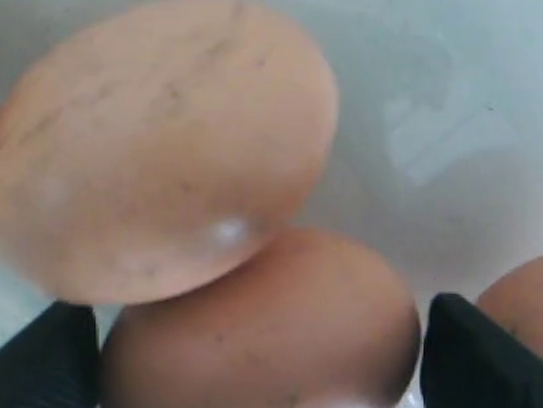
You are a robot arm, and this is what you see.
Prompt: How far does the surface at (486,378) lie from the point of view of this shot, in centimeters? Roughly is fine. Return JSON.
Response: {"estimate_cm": 10}

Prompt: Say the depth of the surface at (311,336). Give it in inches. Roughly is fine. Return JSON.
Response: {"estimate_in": 4}

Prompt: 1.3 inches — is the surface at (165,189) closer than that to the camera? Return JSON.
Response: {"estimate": false}

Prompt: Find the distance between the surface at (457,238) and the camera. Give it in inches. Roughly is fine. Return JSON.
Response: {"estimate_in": 6}

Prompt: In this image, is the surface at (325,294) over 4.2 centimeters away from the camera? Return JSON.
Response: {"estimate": true}

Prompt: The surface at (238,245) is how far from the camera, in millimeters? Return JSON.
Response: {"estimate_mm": 90}

